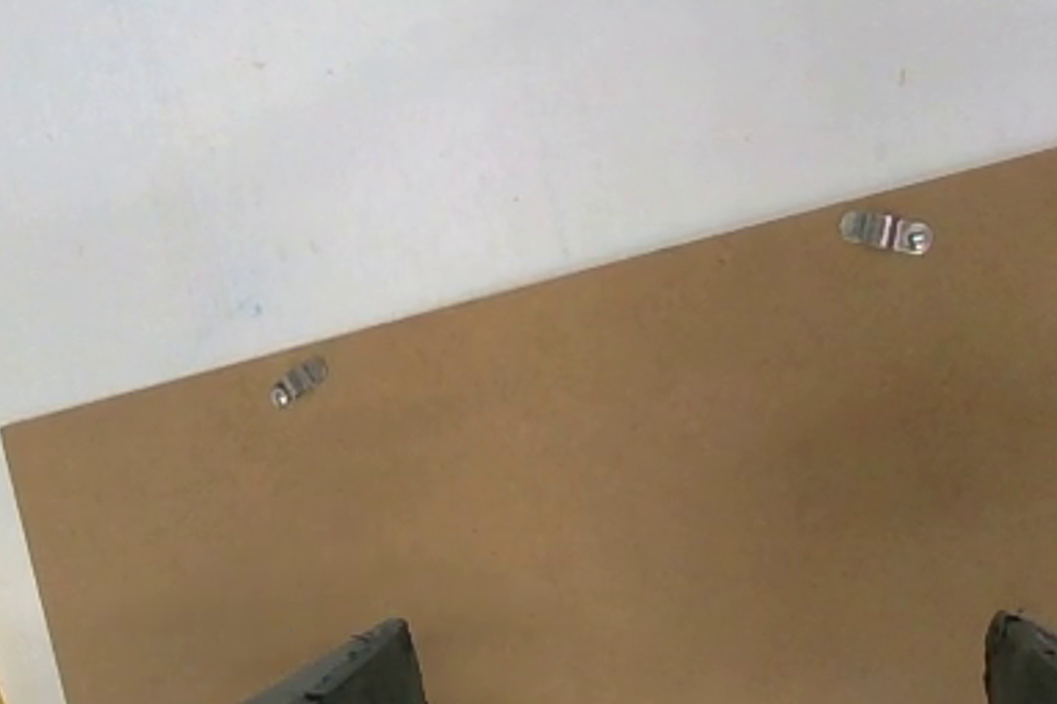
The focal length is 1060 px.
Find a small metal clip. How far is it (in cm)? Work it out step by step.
Position in the image: (881, 230)
Opposite edges: (844, 221), (932, 243)
Apparent span = √((932 − 844)² + (243 − 221)²) = 91 px
Actual span ≈ 2.2 cm
Distance from the camera = focal length × actual span ÷ apparent span = 1060 × 2.2 ÷ 91 = 25.6 cm
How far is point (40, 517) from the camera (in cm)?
35.2
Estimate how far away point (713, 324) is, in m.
0.274
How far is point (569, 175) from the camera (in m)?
0.281
